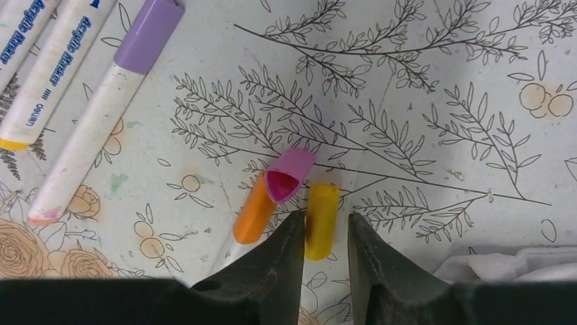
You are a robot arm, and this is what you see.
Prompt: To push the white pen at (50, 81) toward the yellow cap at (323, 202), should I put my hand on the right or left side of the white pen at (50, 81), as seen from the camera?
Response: left

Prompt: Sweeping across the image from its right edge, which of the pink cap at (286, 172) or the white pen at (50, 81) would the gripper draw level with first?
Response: the pink cap

